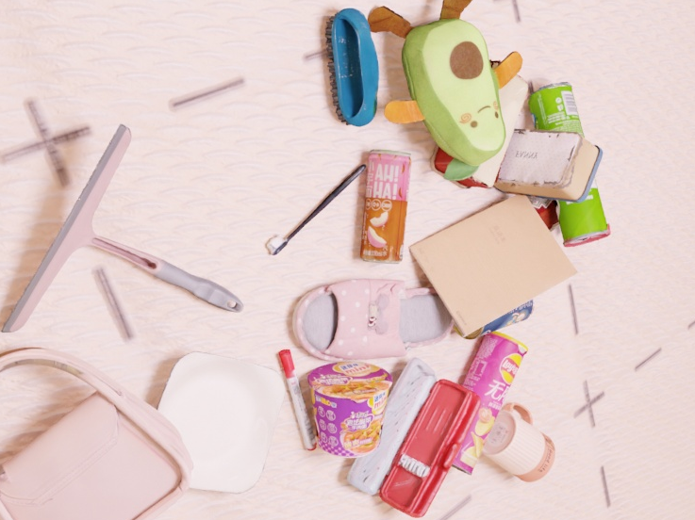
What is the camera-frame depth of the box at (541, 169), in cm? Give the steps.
Edges: (500, 165), (599, 165)
Actual span parallel to the image plane ≈ 14.1 cm
Span in the image = 599 - 500 = 99 px
Focal length ≈ 870 px
Distance from the camera = focal length * actual span / span in the image = 870 * 14.1 / 99 = 123.9 cm
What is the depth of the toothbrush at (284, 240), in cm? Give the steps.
Edges: (268, 253), (361, 163)
Actual span parallel to the image plane ≈ 16.6 cm
Span in the image = sqrt((361 - 268)^2 + (253 - 163)^2) = 129 px
Distance from the camera = focal length * actual span / span in the image = 870 * 16.6 / 129 = 112.0 cm
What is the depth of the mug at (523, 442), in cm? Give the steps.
Edges: (492, 426), (553, 462)
Actual span parallel to the image plane ≈ 11.2 cm
Span in the image = sqrt((553 - 492)^2 + (462 - 426)^2) = 71 px
Distance from the camera = focal length * actual span / span in the image = 870 * 11.2 / 71 = 137.2 cm
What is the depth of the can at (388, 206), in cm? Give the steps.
Edges: (389, 151), (381, 262)
Actual span parallel to the image plane ≈ 14.7 cm
Span in the image = sqrt((389 - 381)^2 + (262 - 151)^2) = 111 px
Distance from the camera = focal length * actual span / span in the image = 870 * 14.7 / 111 = 115.2 cm
